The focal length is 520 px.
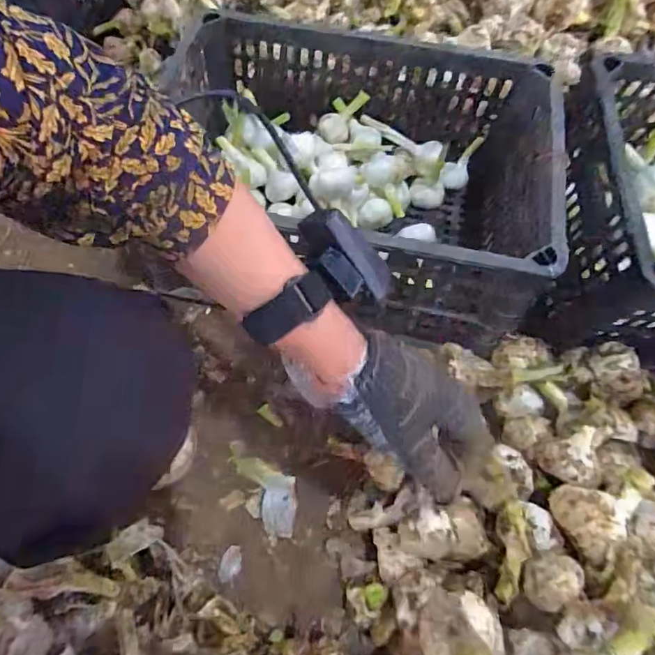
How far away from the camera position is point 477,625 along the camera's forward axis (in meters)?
0.438

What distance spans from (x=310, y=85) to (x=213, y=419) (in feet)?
1.464

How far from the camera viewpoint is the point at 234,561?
1.912ft

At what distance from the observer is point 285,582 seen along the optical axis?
57.8 cm

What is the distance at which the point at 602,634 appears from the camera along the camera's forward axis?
0.441 metres

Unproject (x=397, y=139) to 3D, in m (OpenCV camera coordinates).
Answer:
(0.092, -0.260, 0.683)

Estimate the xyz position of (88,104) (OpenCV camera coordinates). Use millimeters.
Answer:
(-113, -106, 223)

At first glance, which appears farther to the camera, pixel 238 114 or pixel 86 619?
pixel 238 114

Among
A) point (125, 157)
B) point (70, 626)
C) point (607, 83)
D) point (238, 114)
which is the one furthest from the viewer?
point (238, 114)

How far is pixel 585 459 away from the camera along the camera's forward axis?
54.2cm

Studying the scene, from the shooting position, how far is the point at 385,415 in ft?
1.112

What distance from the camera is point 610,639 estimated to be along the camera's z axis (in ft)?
1.428

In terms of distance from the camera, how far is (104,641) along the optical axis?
53.0 centimetres

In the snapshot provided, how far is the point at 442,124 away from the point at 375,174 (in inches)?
4.92

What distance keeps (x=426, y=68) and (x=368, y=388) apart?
17.99 inches

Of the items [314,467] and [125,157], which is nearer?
[125,157]

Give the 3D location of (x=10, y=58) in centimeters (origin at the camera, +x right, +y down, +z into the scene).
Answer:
(-13.2, -11.2, 19.2)

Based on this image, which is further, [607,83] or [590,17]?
[590,17]

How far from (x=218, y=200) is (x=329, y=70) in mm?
439

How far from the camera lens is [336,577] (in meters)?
0.576

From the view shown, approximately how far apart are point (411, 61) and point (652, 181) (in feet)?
1.040

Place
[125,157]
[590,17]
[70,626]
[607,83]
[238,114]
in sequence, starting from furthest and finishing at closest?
[590,17] > [238,114] > [607,83] > [70,626] > [125,157]

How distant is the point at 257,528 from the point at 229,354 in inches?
7.68
